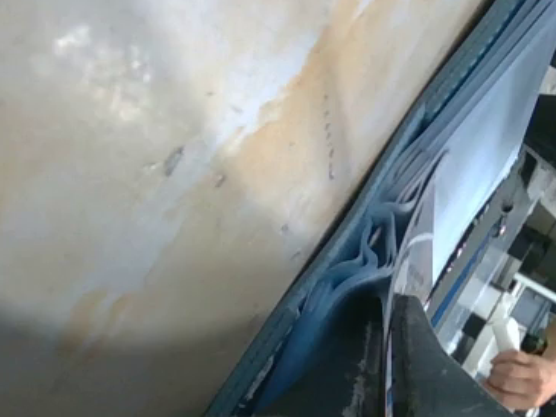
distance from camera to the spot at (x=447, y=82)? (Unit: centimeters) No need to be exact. 12 cm
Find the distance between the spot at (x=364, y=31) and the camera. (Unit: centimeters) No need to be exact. 8 cm
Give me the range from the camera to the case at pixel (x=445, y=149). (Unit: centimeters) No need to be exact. 12 cm
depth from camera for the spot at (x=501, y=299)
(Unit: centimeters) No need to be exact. 95 cm
